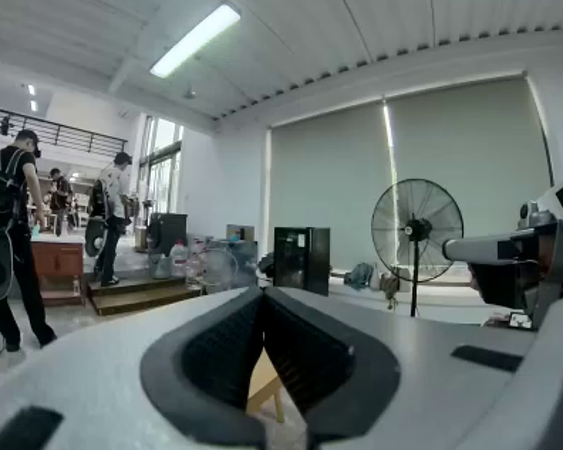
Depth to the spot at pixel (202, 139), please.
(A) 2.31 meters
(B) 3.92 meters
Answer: B
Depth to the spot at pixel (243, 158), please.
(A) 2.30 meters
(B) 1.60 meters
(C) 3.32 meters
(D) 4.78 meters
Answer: C
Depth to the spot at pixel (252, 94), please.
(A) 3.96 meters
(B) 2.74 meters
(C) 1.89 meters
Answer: B
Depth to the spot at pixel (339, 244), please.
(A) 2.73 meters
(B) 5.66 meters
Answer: A
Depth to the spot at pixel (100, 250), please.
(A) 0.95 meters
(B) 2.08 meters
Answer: B
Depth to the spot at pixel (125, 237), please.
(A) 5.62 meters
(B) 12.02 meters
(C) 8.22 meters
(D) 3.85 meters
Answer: A
